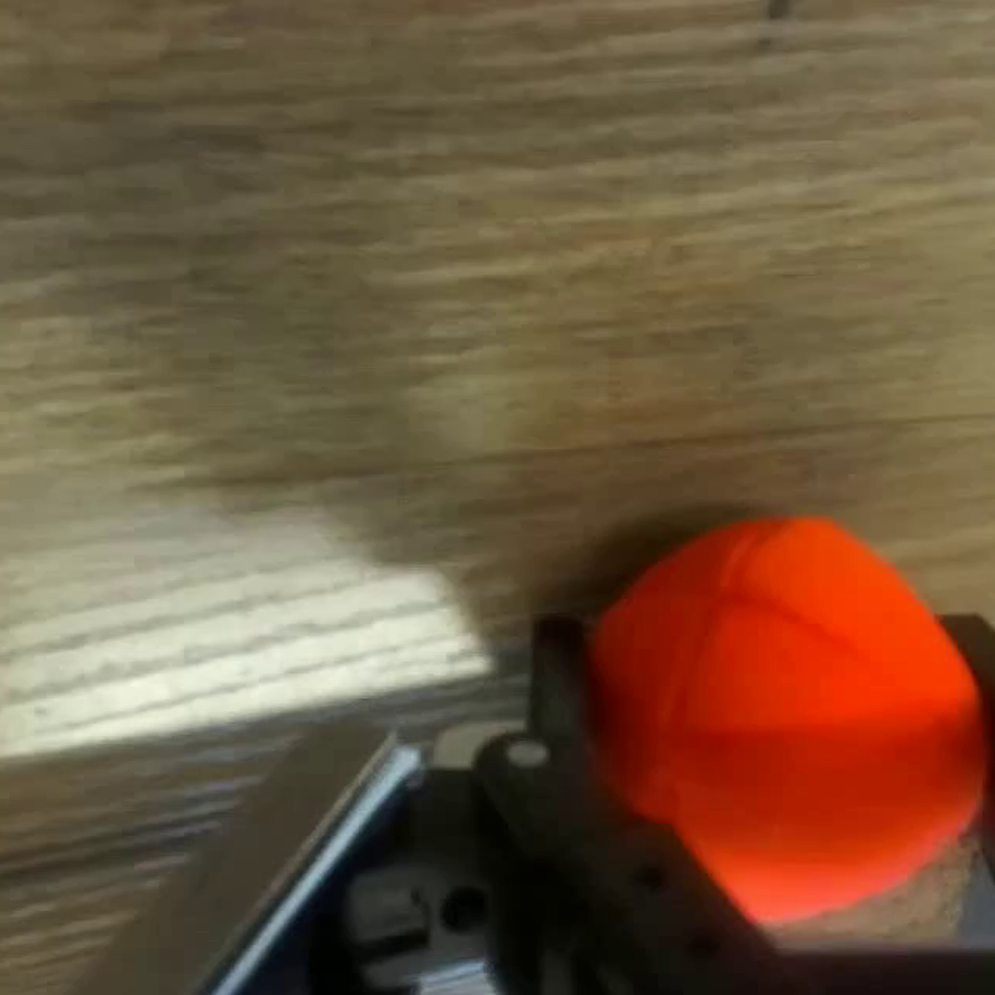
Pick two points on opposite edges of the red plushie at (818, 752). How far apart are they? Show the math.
True span ≈ 5.0 cm
Opposite edges: (652, 565), (922, 870)
Span in the image = sqrt((922 - 652)^2 + (870 - 565)^2) = 407 px
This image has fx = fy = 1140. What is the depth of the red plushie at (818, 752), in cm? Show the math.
Depth = focal length * true span / span in the image = 1140 * 5.0 / 407 = 14.0 cm
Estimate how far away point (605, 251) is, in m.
0.135
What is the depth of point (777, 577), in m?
0.140
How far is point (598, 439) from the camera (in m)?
0.149
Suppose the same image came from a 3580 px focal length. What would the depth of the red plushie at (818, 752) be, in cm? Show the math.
Depth = focal length * true span / span in the image = 3580 * 5.0 / 407 = 44.0 cm
